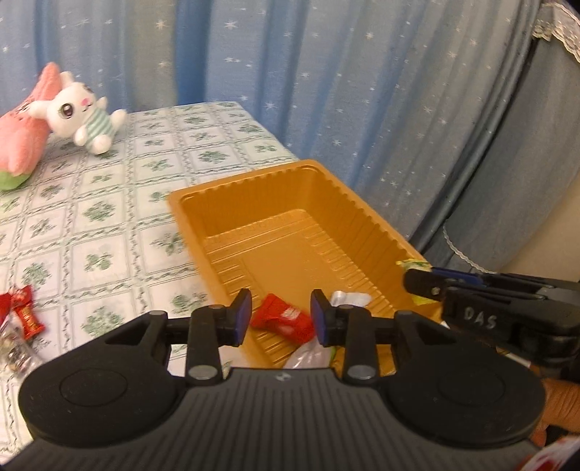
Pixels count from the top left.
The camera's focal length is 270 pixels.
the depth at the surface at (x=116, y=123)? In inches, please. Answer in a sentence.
In this image, the depth of the surface at (x=116, y=123) is roughly 17.0 in.
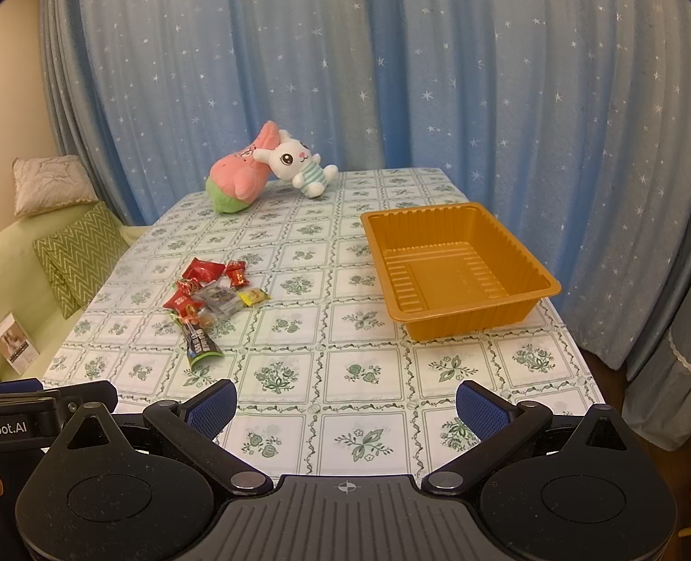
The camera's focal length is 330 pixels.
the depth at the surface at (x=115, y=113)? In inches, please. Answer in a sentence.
In this image, the depth of the surface at (x=115, y=113) is roughly 44.2 in.
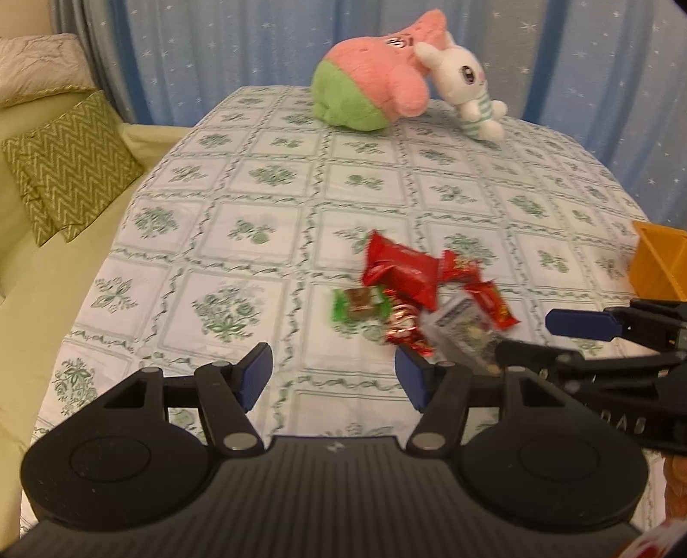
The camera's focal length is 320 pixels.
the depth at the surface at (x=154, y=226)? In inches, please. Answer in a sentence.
In this image, the depth of the surface at (x=154, y=226) is roughly 10.7 in.
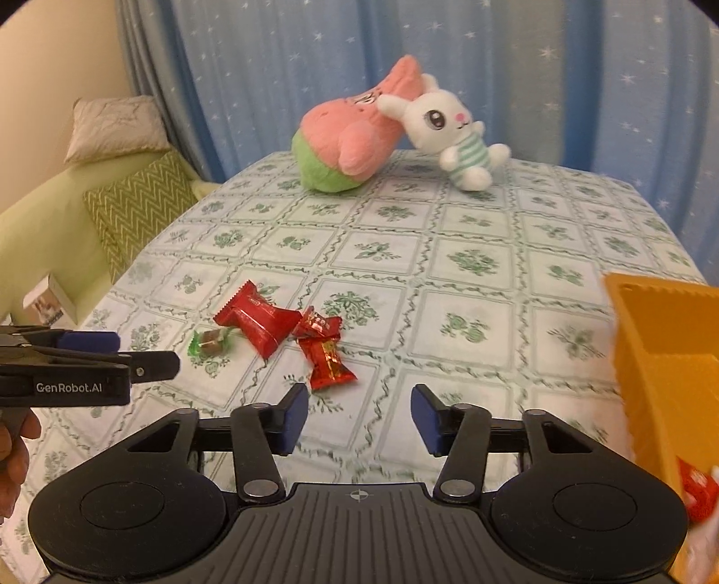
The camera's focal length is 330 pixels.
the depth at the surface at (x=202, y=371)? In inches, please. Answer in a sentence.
In this image, the depth of the surface at (x=202, y=371) is roughly 10.5 in.
